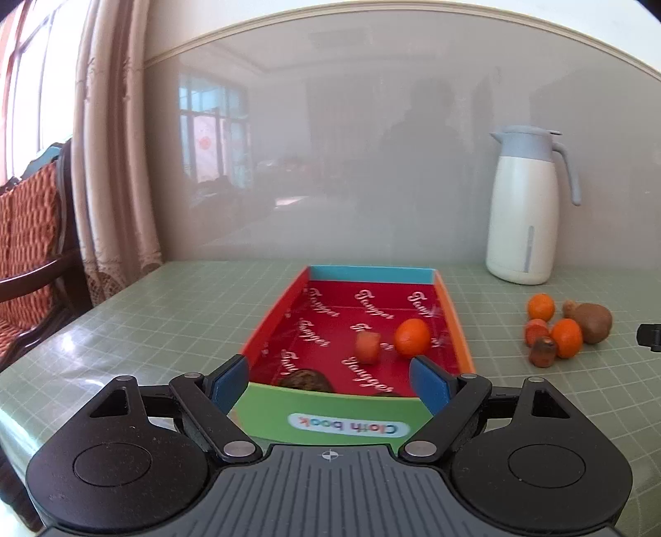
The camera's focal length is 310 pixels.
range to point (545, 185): 37.7 cm
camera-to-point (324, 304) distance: 40.2 cm
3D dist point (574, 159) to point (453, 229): 31.7 cm
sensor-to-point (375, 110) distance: 50.0 cm
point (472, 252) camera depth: 55.2 cm
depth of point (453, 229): 54.7 cm
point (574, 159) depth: 43.5 cm
